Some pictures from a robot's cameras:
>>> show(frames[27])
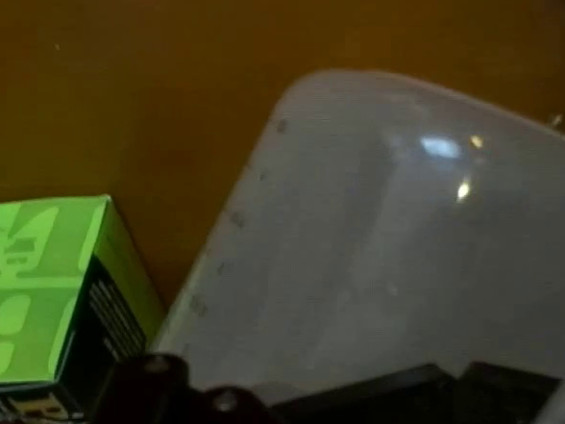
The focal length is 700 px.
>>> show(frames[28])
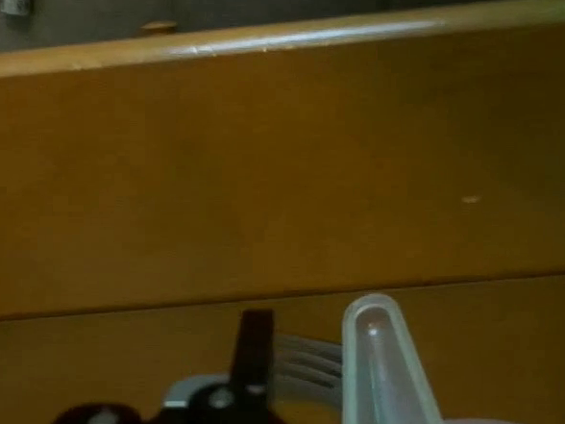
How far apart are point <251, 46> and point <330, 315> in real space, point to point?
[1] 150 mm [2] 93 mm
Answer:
[2]
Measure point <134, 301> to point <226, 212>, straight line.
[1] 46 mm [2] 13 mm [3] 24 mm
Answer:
[1]
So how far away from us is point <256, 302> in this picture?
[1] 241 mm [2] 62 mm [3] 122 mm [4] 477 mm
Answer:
[1]
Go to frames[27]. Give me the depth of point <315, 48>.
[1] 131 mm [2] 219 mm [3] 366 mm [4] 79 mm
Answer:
[2]
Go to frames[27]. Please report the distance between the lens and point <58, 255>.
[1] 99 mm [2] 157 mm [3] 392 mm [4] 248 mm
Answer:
[4]
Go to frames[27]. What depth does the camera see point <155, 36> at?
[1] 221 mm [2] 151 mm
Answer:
[1]
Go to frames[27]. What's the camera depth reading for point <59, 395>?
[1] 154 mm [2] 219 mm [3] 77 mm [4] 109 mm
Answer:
[2]
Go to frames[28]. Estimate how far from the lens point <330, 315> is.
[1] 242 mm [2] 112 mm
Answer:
[1]
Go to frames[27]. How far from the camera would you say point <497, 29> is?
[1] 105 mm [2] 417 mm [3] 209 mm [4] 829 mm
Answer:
[3]
